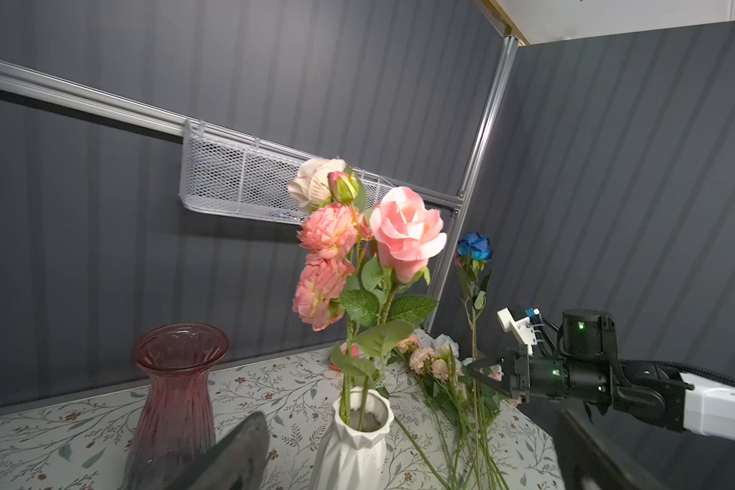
Q: If the photo were flipped upside down, which of the pink rose near (406,226) or the white vase would end up nearer the bottom edge?
A: the pink rose
Q: If the white vase and the pink rose near (406,226) swapped places, would the white vase end up farther from the camera than it is now?
A: no
